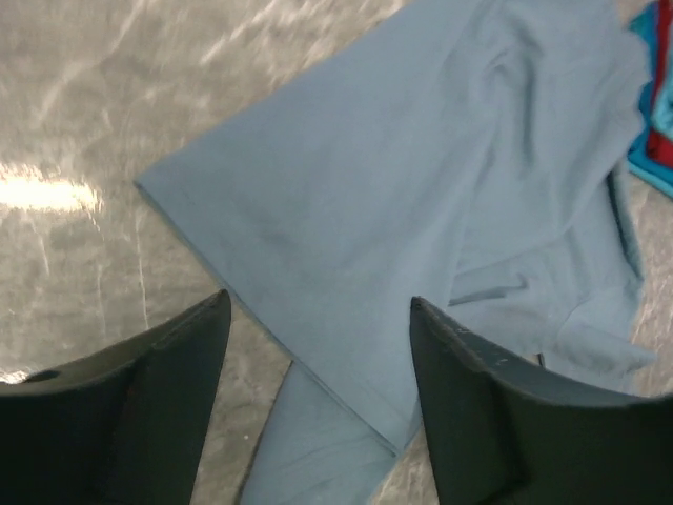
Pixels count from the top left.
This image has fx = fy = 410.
- Work out how far point (371, 463) is from the camera's viewpoint. (in inches) A rough figure will do. Just the number.
= 13
- what depth is point (169, 401) at
(in inches) A rough figure will do. Just the number.
= 4
- Looking at this photo, what's the depth of point (182, 210)? (in inches) A rough figure will do. Just the number.
= 10
- For this image, determine the depth of point (597, 300). (in inches) A rough figure will do. Just the number.
= 21
- What depth would a depth sensor at the camera report for point (248, 245)? (in inches) A rough figure will do. Just the number.
= 11
